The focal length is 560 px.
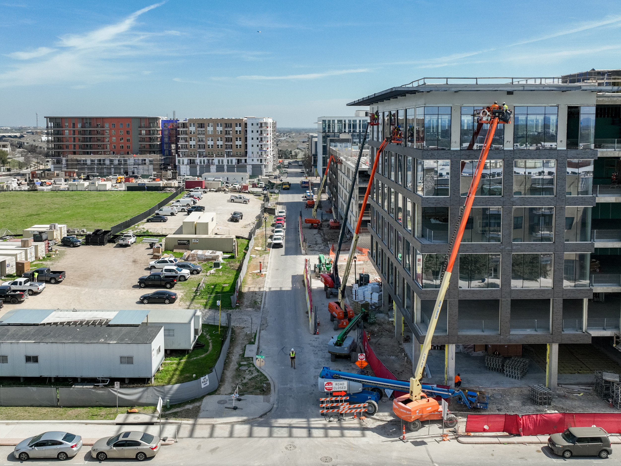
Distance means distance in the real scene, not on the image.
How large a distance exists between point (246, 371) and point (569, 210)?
68.7 feet

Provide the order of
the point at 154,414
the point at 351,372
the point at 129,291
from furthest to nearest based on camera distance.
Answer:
the point at 129,291
the point at 351,372
the point at 154,414

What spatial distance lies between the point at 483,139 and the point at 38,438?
26.2 meters

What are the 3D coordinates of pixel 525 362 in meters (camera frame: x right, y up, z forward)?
(12.78, -7.69, 33.44)

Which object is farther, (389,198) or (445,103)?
(389,198)

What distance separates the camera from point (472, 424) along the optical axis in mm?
27283

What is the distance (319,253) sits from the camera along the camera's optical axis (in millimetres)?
69750

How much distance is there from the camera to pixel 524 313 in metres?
33.8

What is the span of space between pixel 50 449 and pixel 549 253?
26.7m

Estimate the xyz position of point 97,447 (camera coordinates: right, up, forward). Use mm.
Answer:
(-9475, -9520, 24967)

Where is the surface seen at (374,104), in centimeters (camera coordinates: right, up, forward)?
(512, 1032, 4519)

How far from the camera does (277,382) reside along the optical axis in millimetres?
33124

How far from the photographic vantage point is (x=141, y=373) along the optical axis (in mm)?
32185

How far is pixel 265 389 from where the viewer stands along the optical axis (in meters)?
32.1

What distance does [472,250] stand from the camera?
30549 mm

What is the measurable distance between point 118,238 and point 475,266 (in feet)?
183

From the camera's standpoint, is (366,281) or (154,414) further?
(366,281)

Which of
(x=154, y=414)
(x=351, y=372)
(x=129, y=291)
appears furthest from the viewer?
(x=129, y=291)

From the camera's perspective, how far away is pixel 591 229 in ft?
112

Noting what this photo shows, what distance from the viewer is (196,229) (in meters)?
72.7

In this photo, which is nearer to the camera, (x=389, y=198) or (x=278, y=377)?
(x=278, y=377)

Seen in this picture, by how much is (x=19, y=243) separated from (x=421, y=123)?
5481 centimetres

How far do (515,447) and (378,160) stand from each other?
2457cm
